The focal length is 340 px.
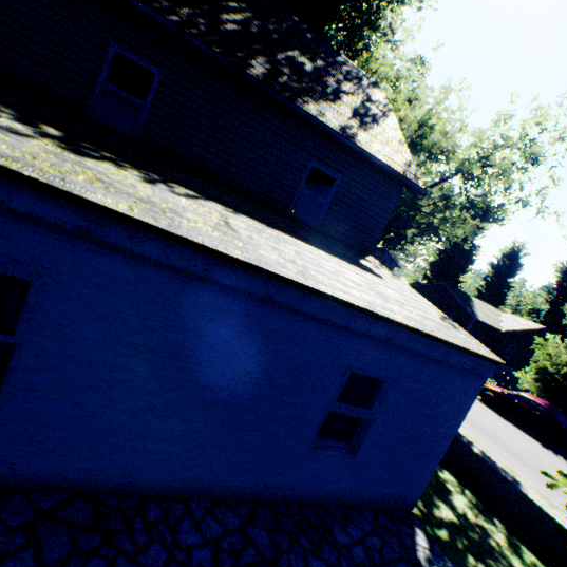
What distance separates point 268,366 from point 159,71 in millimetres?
6892

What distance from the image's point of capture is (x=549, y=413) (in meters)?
16.8

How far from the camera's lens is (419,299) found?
7756mm

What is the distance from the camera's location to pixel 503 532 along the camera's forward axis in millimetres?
7254

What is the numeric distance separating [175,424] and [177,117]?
6696mm

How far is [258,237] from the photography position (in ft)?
17.4

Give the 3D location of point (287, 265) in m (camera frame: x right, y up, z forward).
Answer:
(0.06, 0.24, 4.66)

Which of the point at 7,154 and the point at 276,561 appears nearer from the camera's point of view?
the point at 7,154

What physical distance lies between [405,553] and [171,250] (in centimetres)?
606

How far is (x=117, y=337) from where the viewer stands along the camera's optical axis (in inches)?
150

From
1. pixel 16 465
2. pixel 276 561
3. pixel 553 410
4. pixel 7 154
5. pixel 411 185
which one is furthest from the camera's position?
pixel 553 410

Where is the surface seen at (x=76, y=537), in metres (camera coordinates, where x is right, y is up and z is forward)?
(-2.26, -2.79, 3.64)

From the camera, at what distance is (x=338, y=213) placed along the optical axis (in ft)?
32.3

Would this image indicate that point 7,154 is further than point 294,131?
No

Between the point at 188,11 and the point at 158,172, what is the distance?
185 inches

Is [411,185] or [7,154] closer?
[7,154]

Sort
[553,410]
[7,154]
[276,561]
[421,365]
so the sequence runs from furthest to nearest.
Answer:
[553,410], [421,365], [276,561], [7,154]

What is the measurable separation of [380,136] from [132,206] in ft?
30.5

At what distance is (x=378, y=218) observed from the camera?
10346mm

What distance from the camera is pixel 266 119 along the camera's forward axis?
850cm

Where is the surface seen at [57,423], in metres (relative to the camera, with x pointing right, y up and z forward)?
(-2.59, -1.61, 3.85)

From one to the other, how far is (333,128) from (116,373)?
25.5 ft

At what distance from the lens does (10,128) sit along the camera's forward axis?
13.1 ft
